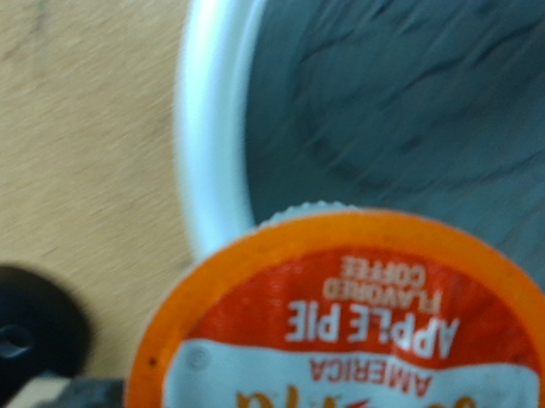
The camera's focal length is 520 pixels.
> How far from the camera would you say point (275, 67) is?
Roughly 0.148 m.
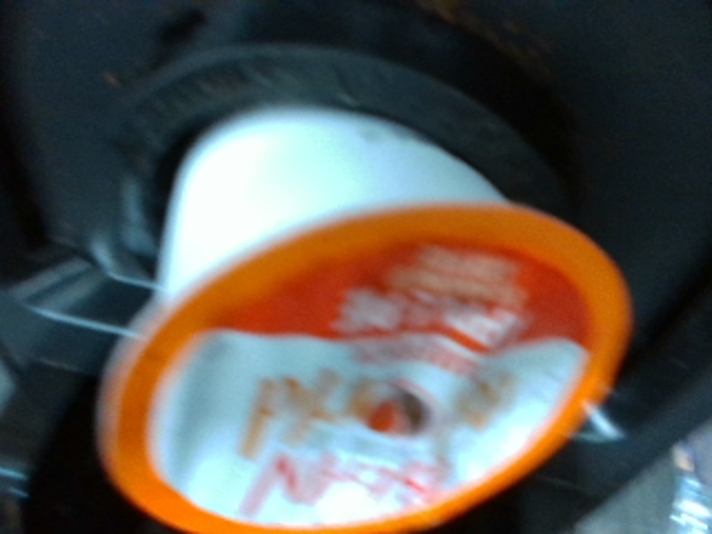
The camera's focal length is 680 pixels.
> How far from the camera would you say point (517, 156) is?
Roughly 0.069 m.
